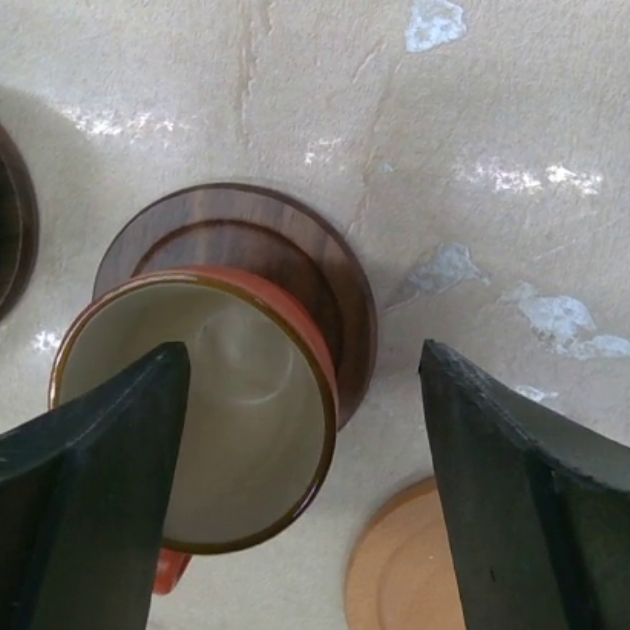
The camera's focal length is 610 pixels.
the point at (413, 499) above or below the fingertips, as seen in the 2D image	Below
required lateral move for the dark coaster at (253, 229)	Left
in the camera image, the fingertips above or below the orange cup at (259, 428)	Above
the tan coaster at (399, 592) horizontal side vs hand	Right
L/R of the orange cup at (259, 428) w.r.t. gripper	Left
